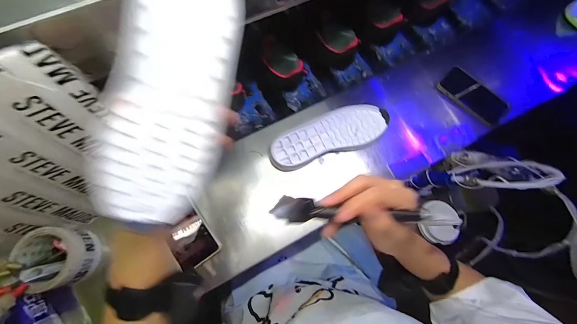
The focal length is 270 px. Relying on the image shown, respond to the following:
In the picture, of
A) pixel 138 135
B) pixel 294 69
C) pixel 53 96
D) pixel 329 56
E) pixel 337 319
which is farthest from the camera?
pixel 329 56

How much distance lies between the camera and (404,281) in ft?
1.207

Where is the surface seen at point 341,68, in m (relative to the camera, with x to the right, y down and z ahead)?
(0.135, -0.238, 0.672)

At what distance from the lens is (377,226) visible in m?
0.247

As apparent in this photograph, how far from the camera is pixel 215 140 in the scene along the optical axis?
266 mm

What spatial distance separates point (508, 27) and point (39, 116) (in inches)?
44.41

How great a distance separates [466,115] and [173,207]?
65.8 cm

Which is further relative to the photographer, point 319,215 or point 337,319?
point 337,319

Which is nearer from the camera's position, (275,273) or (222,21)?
(222,21)

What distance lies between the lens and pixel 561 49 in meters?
0.691

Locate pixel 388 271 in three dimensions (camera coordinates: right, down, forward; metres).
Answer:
(0.141, 0.153, 0.373)

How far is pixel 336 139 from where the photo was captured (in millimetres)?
576

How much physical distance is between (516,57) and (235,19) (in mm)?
954

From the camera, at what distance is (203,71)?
24.3 centimetres

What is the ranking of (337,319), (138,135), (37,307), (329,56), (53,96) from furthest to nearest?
(329,56), (37,307), (337,319), (53,96), (138,135)

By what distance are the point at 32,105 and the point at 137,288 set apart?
22.4 cm

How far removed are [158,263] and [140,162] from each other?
146 mm

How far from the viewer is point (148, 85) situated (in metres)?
0.234

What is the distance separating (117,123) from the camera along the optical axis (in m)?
0.232

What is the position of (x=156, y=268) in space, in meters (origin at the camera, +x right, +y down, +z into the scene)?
(-0.158, 0.129, 0.319)

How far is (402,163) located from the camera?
0.577 metres

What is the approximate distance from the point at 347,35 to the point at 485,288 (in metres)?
0.550

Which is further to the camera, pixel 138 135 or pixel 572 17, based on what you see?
pixel 572 17
